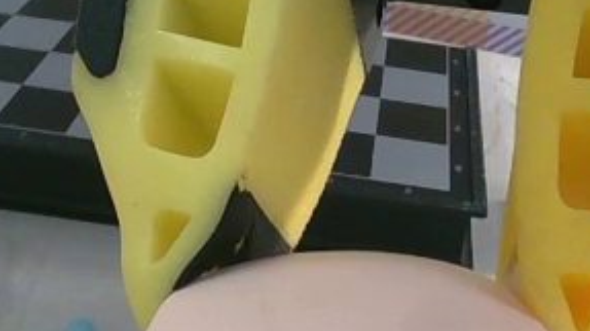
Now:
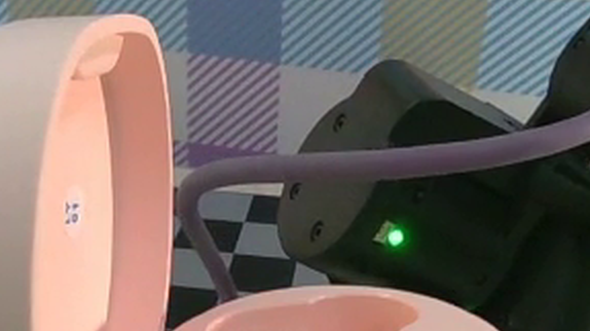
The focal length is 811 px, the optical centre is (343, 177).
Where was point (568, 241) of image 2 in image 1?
out of view
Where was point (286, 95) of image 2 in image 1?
out of view
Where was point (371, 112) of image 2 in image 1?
out of view
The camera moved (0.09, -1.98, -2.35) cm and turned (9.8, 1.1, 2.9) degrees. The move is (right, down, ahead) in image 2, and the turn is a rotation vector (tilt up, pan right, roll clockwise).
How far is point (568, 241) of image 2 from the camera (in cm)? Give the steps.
In image 1: out of view, so can't triangulate
Depth ≈ 27.1 cm
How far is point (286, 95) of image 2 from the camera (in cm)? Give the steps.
In image 1: out of view, so can't triangulate
Depth ≈ 74.3 cm
